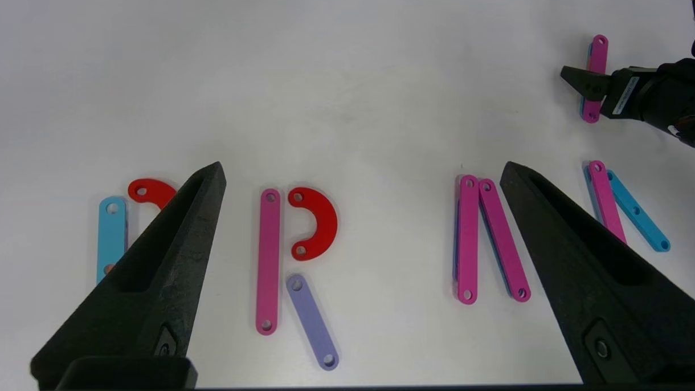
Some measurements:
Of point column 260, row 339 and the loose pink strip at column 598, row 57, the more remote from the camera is the loose pink strip at column 598, row 57.
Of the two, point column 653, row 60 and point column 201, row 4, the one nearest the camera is point column 201, row 4.
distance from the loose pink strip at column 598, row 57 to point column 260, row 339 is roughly 524 mm
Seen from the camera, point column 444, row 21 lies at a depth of 443 mm.
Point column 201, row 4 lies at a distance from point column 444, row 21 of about 279 mm.
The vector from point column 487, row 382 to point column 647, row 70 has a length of 362 mm.
